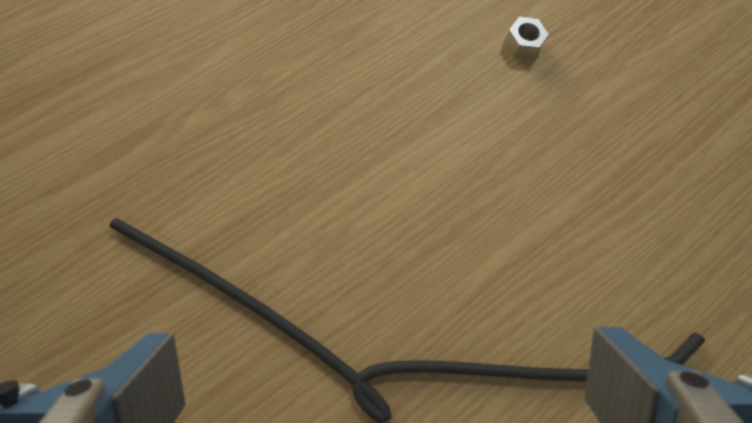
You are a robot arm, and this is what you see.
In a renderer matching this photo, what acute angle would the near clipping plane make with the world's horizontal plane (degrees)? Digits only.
17
